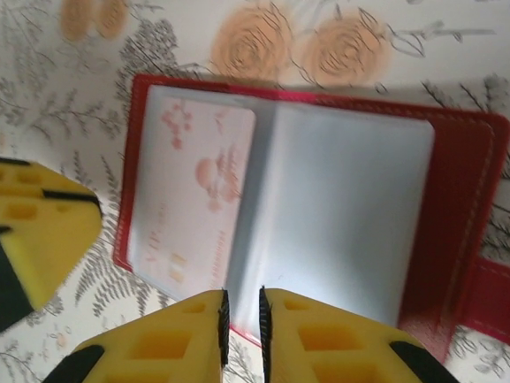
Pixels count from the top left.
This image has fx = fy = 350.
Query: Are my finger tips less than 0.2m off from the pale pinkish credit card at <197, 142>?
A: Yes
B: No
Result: A: Yes
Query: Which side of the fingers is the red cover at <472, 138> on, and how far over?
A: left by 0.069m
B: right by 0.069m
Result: B: right by 0.069m
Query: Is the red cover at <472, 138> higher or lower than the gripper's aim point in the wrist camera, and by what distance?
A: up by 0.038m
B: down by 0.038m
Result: A: up by 0.038m
